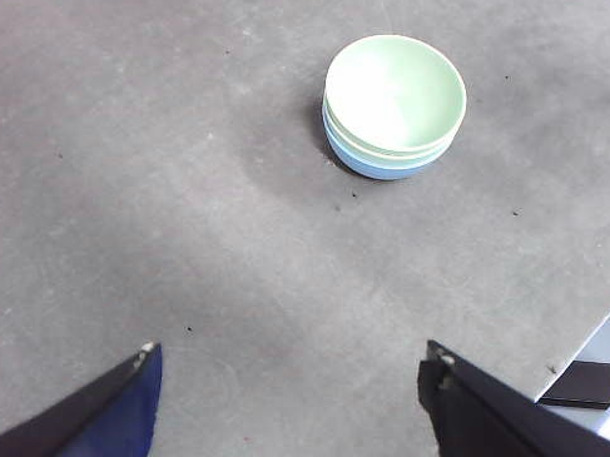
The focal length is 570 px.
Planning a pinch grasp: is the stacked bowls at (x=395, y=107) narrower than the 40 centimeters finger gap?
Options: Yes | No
Yes
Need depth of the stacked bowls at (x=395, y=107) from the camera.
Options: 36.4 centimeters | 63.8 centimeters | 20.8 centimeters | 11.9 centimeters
63.8 centimeters
